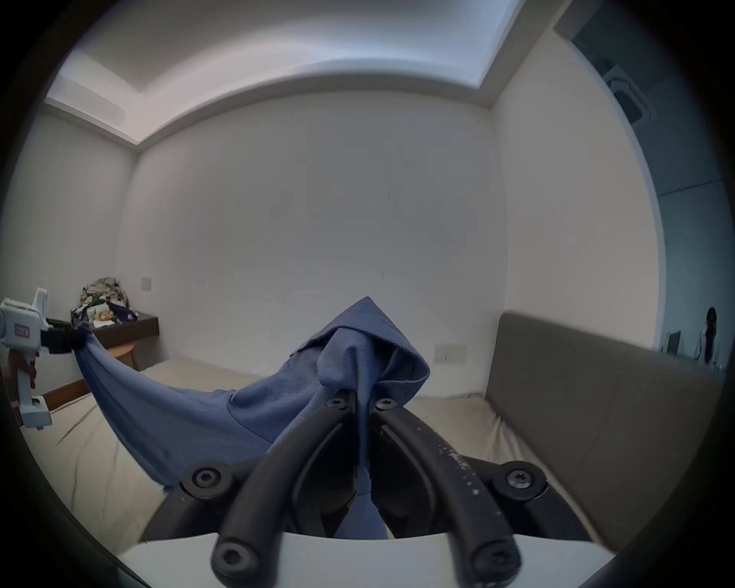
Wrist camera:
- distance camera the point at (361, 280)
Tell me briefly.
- Estimated at 1035 millimetres.
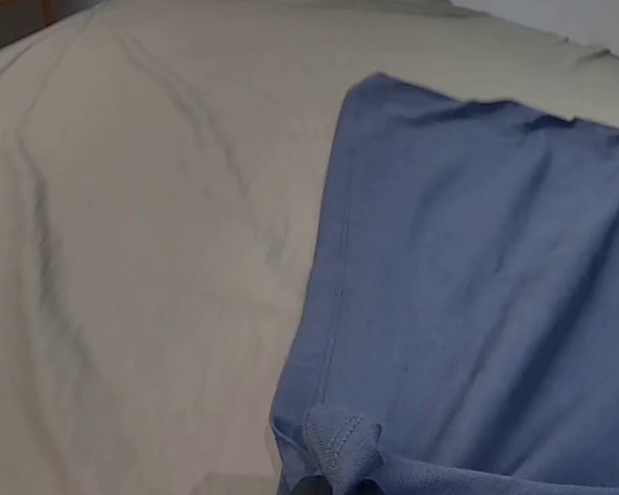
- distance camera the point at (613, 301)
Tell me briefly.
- Estimated at 227 millimetres.
